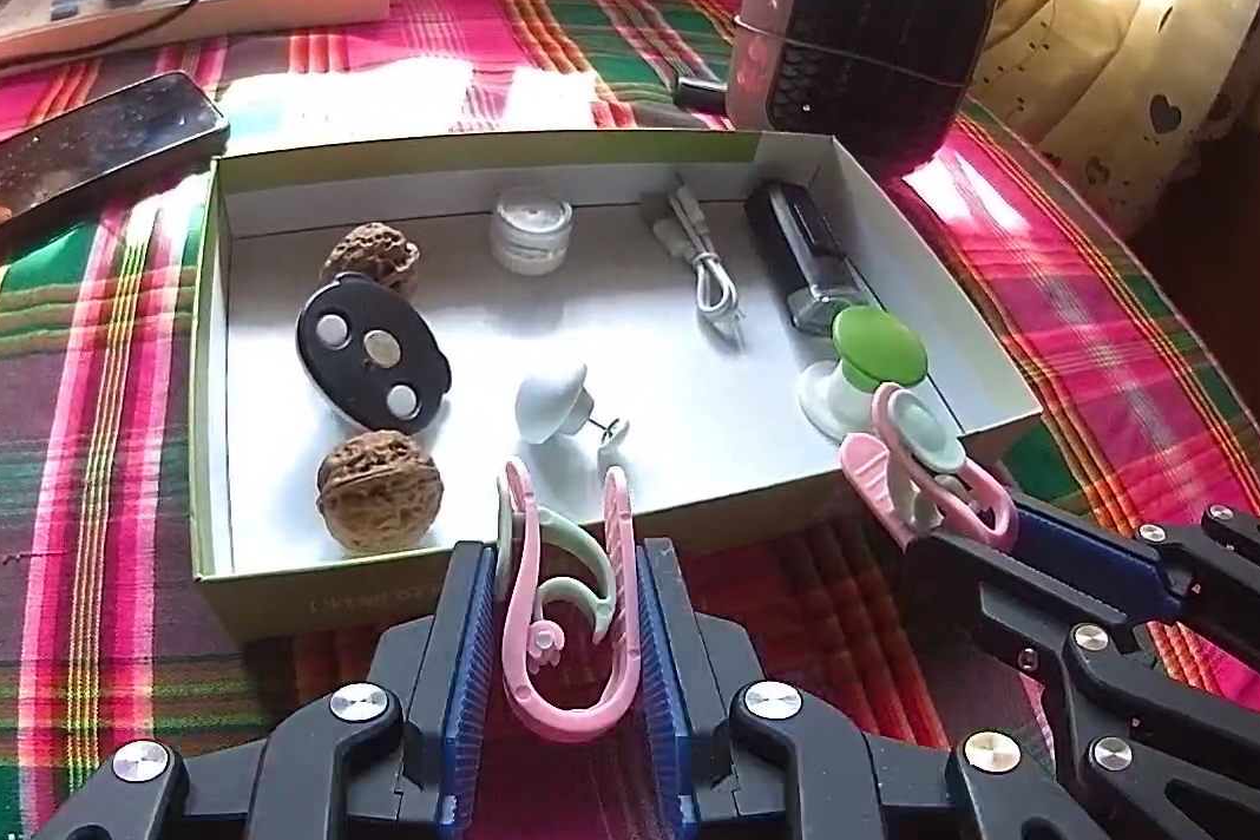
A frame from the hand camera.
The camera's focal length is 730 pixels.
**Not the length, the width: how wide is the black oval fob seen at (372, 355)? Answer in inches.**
Roughly 1.8in.

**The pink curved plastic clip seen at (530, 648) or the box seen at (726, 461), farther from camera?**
The box.

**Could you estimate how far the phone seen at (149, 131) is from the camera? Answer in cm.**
Roughly 25.3cm.

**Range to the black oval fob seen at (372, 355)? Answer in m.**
Roughly 0.176m.

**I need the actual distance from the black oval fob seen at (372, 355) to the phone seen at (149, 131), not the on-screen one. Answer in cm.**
Roughly 17.3cm.

